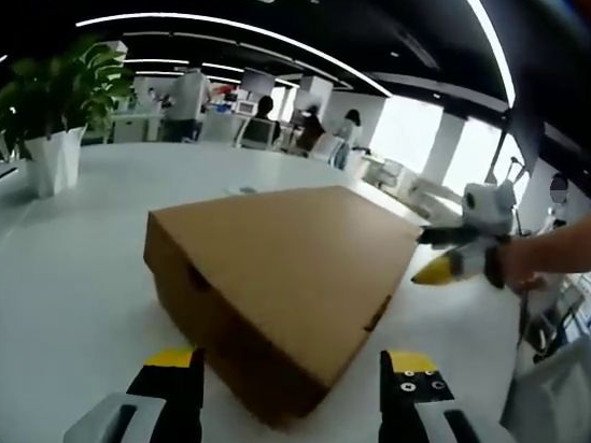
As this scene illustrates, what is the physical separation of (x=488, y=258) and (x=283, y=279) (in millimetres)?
266

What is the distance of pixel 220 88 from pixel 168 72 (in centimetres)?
168.2

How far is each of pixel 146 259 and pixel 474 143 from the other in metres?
4.89

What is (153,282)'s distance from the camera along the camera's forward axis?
0.639 feet

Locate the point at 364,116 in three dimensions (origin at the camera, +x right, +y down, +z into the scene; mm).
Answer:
(1696, -2640, 5067)

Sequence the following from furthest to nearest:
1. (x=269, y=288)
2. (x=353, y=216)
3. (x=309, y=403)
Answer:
(x=353, y=216) > (x=269, y=288) > (x=309, y=403)

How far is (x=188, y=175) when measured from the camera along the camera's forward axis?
0.51 m

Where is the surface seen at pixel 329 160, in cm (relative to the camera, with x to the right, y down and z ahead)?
(49.2, -87.8, 317.6)

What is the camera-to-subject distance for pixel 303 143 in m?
3.08

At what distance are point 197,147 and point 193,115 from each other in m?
1.79

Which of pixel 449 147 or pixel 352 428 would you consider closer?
pixel 352 428

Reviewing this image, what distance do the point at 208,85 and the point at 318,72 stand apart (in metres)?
3.81

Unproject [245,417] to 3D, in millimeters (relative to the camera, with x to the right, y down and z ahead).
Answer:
(-34, 132, 109)

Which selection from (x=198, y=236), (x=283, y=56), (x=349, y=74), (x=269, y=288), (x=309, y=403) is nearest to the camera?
(x=309, y=403)

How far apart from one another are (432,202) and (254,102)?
2.72 metres

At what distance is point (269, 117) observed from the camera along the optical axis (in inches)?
91.38

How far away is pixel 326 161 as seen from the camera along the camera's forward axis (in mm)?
3154

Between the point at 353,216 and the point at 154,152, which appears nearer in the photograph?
the point at 353,216

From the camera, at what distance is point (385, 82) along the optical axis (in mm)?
4406

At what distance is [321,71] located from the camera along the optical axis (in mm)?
4781

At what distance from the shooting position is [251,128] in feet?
7.33

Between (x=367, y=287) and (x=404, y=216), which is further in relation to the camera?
(x=404, y=216)

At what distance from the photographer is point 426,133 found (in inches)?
155.89
